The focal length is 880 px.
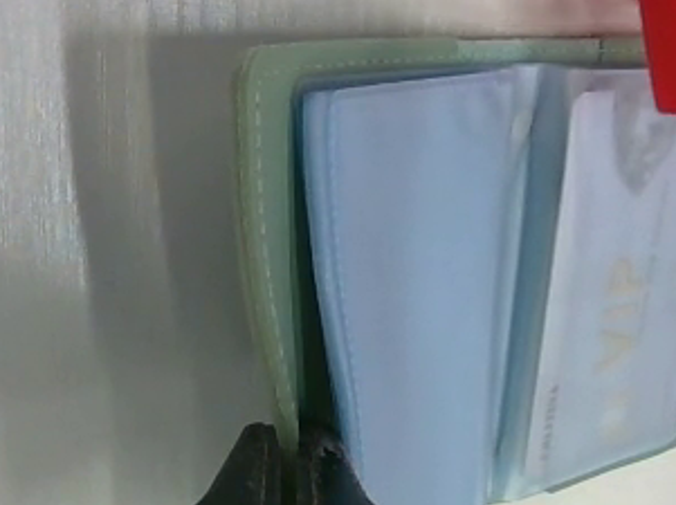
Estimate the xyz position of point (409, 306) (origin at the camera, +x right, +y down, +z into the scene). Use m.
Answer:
(0.012, 0.009, 0.145)

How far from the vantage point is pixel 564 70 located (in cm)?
17.2

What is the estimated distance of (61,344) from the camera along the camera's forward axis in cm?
14.0

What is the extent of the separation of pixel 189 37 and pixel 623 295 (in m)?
0.11

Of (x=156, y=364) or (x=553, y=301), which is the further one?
(x=553, y=301)

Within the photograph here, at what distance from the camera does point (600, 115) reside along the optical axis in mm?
177

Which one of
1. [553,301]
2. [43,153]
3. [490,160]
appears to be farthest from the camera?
[553,301]

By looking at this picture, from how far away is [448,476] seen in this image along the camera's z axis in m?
0.17

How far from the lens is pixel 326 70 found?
13.6cm

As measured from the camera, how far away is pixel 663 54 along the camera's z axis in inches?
6.10

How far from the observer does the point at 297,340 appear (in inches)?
5.34

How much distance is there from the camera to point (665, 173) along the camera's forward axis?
196mm

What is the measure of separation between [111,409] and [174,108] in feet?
0.17

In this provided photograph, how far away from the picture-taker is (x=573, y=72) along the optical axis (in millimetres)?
173

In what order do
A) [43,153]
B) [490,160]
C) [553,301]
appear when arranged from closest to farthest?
[43,153] → [490,160] → [553,301]

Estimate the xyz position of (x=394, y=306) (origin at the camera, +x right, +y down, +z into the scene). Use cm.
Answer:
(0.9, 0.9, 14.3)

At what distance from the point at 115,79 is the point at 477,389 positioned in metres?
0.09

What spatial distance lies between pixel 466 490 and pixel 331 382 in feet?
0.16

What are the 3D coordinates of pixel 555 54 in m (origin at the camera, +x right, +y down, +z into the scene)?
(0.043, -0.039, 0.180)

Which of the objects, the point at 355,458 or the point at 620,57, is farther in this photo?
the point at 620,57

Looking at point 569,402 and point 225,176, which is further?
point 569,402

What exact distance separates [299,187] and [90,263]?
3.7 cm
